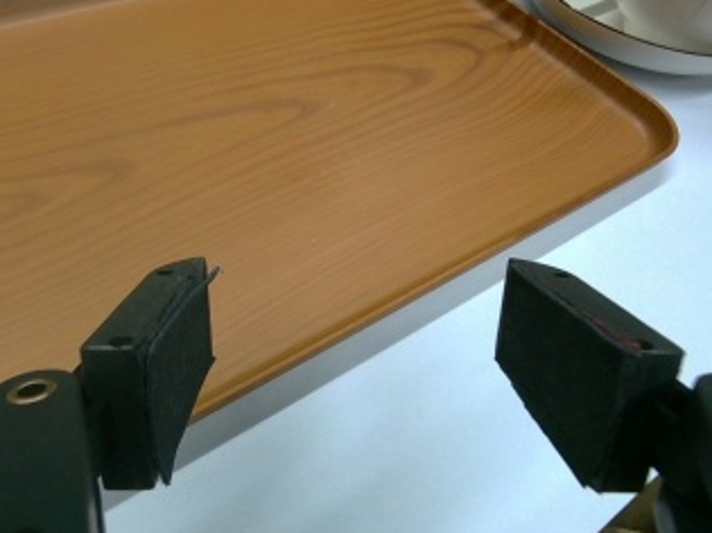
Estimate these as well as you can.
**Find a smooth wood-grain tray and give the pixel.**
(170, 143)

